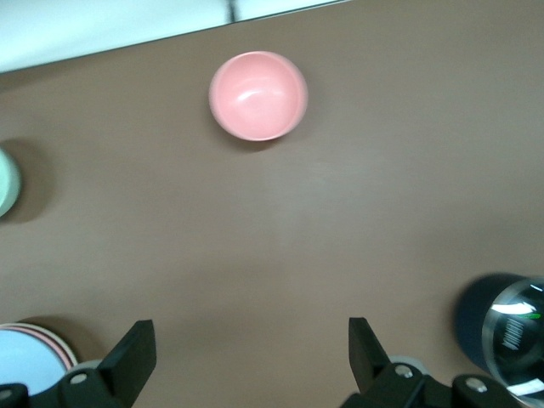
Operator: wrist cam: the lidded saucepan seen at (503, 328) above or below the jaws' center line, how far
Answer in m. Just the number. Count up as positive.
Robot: -0.143
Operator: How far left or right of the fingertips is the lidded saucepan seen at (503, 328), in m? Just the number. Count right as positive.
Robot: +0.330
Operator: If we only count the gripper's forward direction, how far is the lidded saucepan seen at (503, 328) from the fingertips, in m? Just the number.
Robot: 0.268
